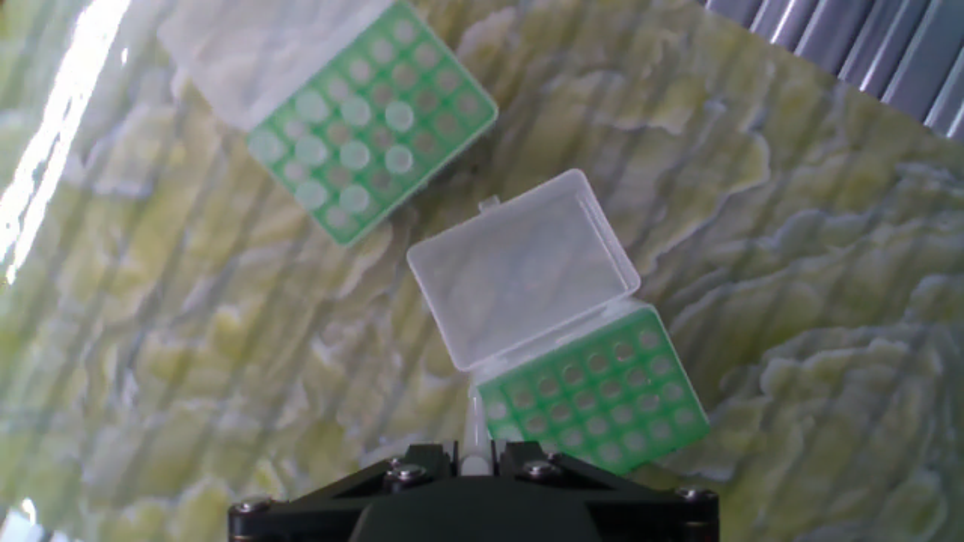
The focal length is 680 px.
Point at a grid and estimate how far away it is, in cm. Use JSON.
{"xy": [393, 107], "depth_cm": 37.6}
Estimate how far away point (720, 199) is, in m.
0.528
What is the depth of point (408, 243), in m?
0.527
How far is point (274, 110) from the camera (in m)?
0.380
